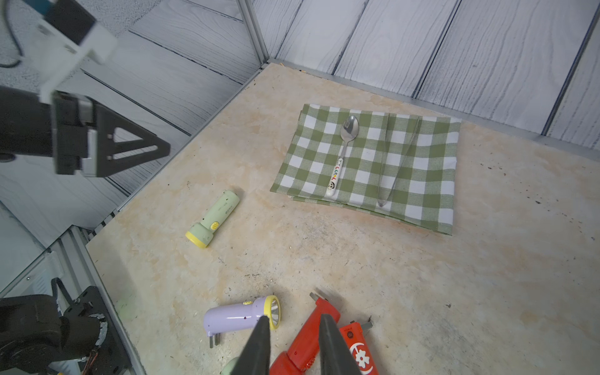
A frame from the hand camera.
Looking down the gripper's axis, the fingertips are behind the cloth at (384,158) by 13 inches.
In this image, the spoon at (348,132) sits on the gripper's right.
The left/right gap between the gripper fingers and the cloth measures 7 inches to the right.
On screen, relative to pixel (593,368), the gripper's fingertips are higher.
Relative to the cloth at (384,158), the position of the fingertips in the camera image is lower.
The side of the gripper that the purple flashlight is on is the left.
